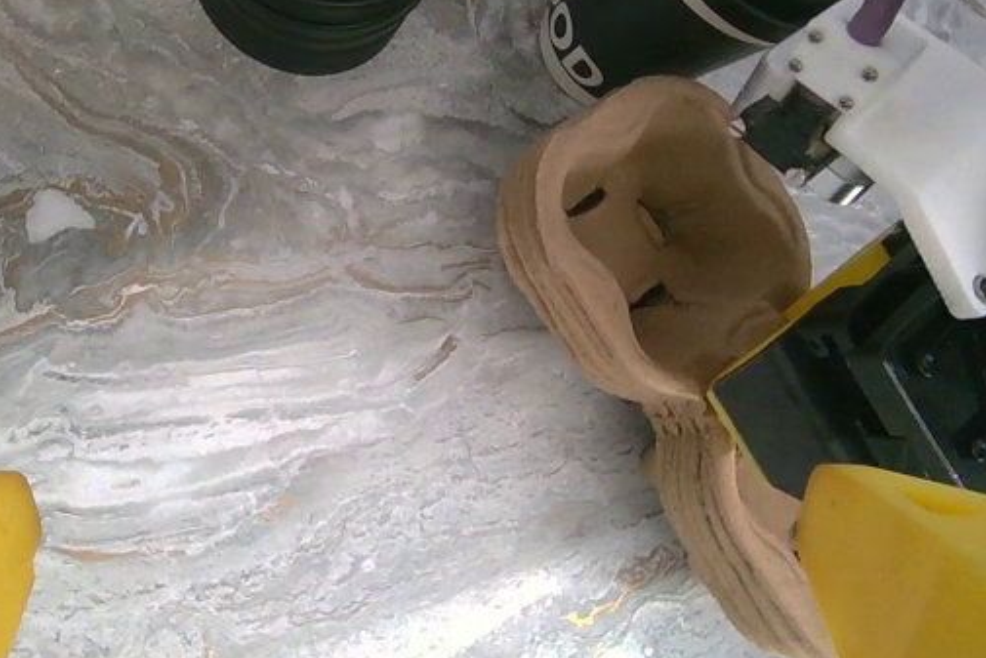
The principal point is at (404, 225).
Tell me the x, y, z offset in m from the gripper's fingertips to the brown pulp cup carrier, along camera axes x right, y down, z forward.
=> (0.099, -0.030, 0.216)
